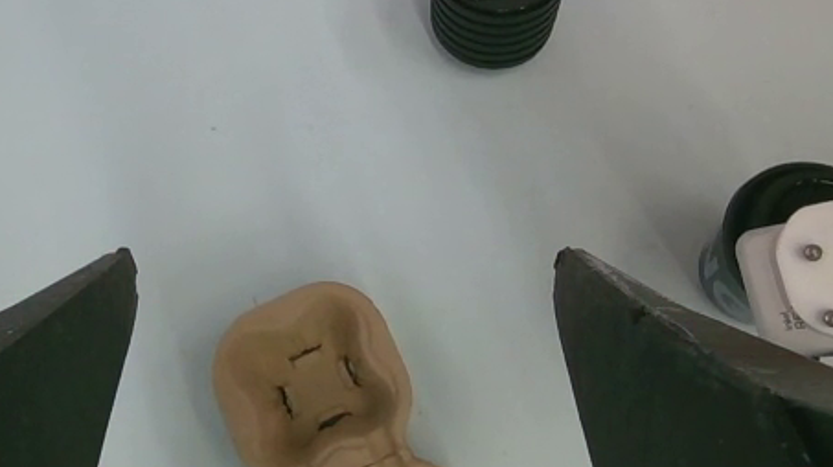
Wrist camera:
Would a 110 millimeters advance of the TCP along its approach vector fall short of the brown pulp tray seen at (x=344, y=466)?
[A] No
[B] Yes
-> A
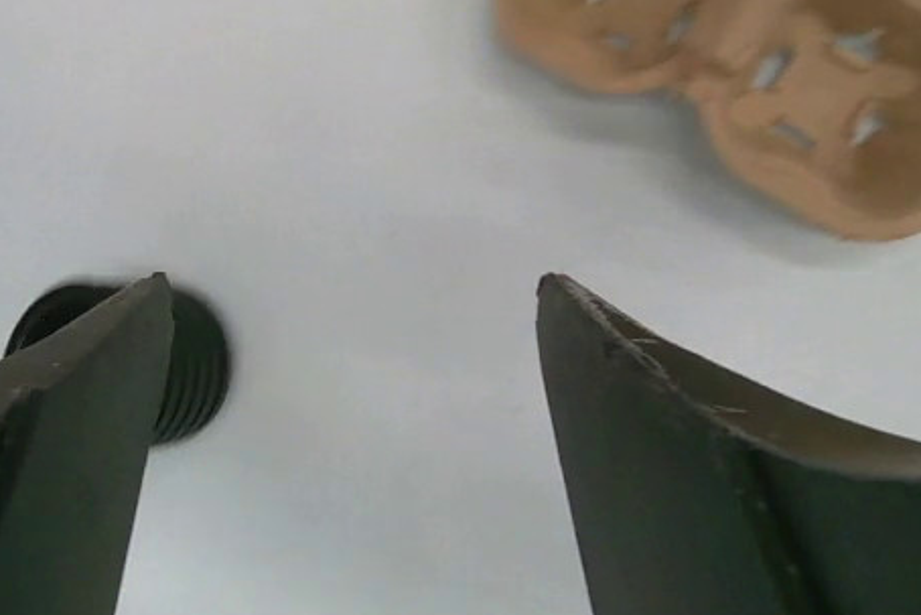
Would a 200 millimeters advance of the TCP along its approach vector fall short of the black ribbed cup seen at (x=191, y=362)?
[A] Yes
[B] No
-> B
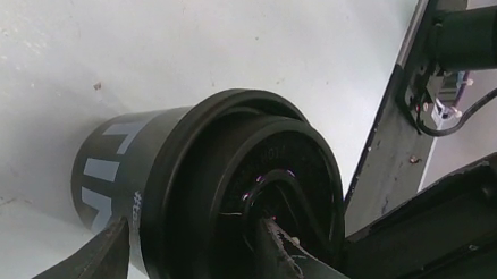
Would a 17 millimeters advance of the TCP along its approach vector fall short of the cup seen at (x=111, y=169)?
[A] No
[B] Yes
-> B
